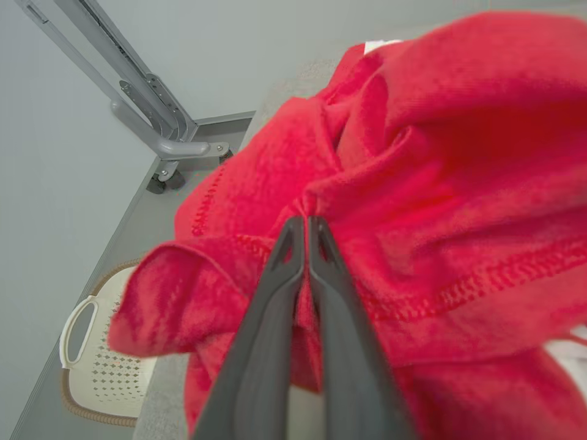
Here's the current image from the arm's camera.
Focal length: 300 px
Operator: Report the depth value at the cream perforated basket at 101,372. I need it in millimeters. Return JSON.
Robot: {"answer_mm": 500}
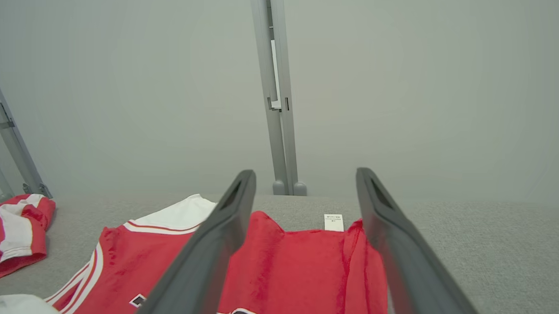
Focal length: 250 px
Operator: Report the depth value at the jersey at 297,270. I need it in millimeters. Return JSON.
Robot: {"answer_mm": 286}
